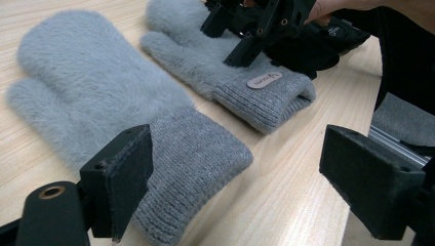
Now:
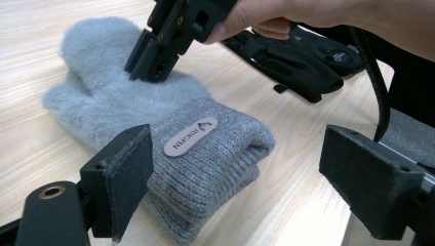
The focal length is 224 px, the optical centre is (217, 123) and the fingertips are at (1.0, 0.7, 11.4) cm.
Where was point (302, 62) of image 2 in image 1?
[296, 37]
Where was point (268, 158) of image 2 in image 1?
[261, 141]
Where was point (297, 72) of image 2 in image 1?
[290, 47]
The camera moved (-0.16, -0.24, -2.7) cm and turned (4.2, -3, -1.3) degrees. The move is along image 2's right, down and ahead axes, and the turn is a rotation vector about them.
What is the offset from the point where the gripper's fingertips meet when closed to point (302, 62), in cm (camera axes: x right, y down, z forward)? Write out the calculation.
Match in image 1: (296, 37)
Lens distortion: small
Corrected for the turn = (296, 37) rotated by (-4.2, 3, 1.3) degrees = (309, 56)
Disparity in x = 309 - 302 = 7 px, too small to triangulate
Estimated depth: about 33.3 cm
Right of the camera = (x - centre x) * depth / focal length = (302 - 217) * 33.3 / 224 = 12.6 cm
Down from the camera = (y - centre y) * depth / focal length = (62 - 123) * 33.3 / 224 = -9.1 cm
From the fingertips = (right, down, depth) - fingertips = (12.6, -9.1, 33.3) - (1.0, 0.7, 11.4) = (11.6, -9.8, 21.9) cm
Is that point where the fingertips would close? no
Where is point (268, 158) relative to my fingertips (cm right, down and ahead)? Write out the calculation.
Match in image 1: (261, 141)
Lens distortion: small
Corrected for the turn = (261, 141) rotated by (-4.2, 3, 1.3) degrees = (273, 159)
Disparity in x = 273 - 268 = 5 px, too small to triangulate
Estimated depth: about 21.4 cm
Right of the camera = (x - centre x) * depth / focal length = (268 - 217) * 21.4 / 224 = 4.9 cm
Down from the camera = (y - centre y) * depth / focal length = (158 - 123) * 21.4 / 224 = 3.3 cm
From the fingertips = (right, down, depth) - fingertips = (4.9, 3.3, 21.4) - (1.0, 0.7, 11.4) = (3.9, 2.6, 10.0) cm
Is that point where the fingertips would close? no
